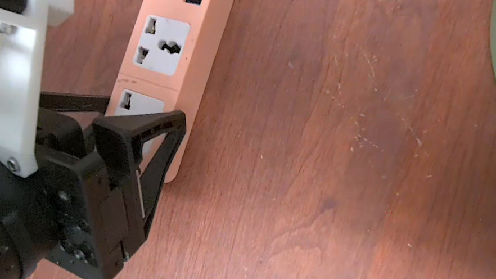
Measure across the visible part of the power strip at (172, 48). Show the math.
Physical size: about 5.5 cm
Edges: (131, 35), (213, 62)
Size in the image = sqrt((213 - 131)^2 + (62 - 35)^2) = 86 px
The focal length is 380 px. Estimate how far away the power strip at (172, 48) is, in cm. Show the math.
Distance from the camera = focal length * physical size / size in the image = 380 * 5.5 / 86 = 24.3 cm
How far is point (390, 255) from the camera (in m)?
0.22
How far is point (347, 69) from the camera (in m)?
0.24
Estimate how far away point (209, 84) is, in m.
0.27
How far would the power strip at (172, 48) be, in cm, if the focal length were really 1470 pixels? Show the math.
Distance from the camera = focal length * physical size / size in the image = 1470 * 5.5 / 86 = 94.0 cm
